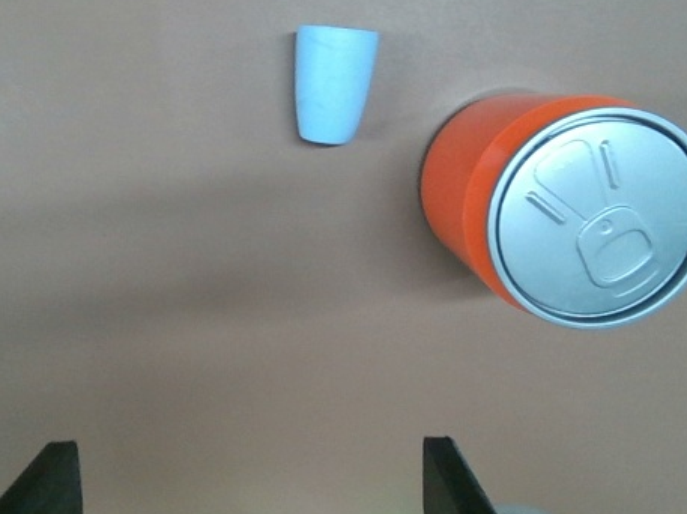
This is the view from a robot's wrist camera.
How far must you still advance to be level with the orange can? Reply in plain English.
0.263 metres ahead.
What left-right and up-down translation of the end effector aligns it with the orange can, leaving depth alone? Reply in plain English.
0.221 metres to the right and 0.054 metres up should do it.
